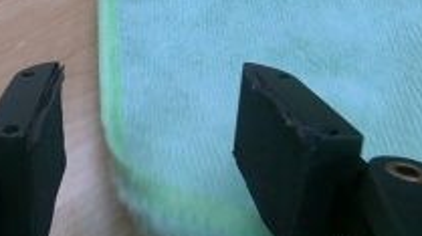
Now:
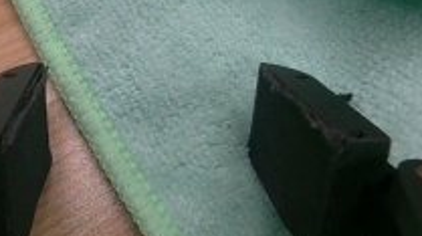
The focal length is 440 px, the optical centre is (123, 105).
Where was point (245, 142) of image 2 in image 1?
moved
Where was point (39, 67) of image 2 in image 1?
on the gripper
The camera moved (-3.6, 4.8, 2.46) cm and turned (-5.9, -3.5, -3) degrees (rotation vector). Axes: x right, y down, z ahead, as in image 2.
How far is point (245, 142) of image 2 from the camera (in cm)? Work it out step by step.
Same point in image 1: it moved, so can't triangulate
Estimated depth ≈ 10.1 cm
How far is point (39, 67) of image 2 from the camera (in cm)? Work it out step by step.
Same point in image 1: it moves with the camera, so can't triangulate
Estimated depth ≈ 9.8 cm
